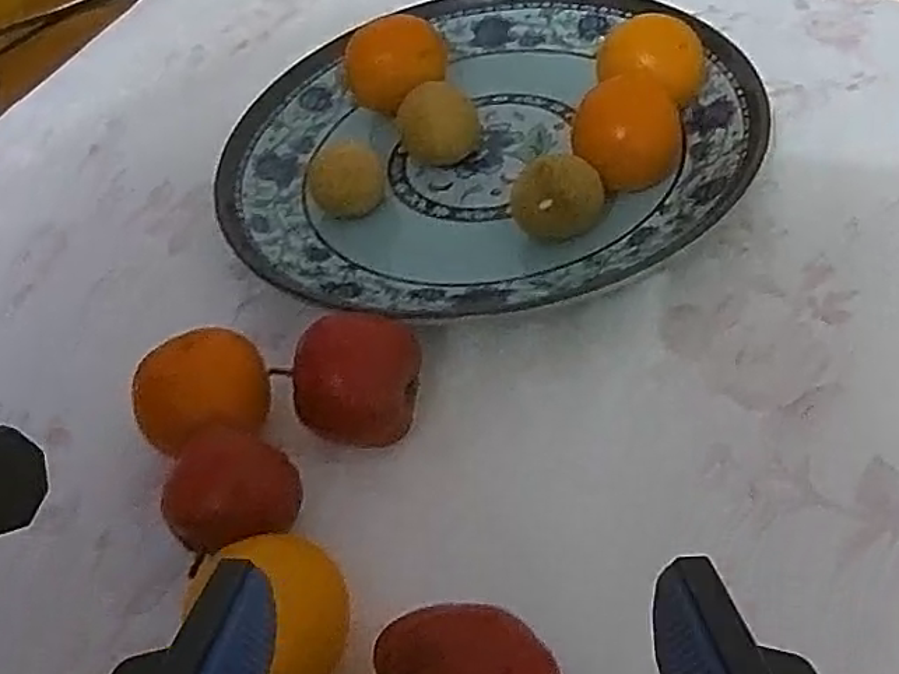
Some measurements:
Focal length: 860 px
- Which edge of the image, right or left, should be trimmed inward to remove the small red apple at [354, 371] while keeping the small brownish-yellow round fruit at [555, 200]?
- Left.
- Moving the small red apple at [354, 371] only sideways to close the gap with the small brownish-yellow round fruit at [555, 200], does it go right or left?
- Right.
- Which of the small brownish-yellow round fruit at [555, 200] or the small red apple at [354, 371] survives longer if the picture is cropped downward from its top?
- The small red apple.
